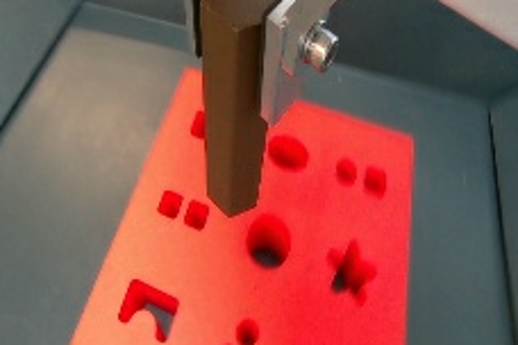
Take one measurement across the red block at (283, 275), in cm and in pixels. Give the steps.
Actual size ≈ 22.9 cm
Opposite edges: (120, 228), (406, 311)
Size in the image = sqrt((406 - 120)^2 + (311 - 228)^2) = 298 px
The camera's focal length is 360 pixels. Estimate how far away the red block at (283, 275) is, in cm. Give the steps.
Depth = focal length * actual size / size in the image = 360 * 22.9 / 298 = 27.7 cm
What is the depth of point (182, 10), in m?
0.470
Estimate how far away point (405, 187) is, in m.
0.306
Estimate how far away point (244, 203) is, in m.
0.190
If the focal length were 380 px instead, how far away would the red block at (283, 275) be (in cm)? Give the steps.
Depth = focal length * actual size / size in the image = 380 * 22.9 / 298 = 29.2 cm
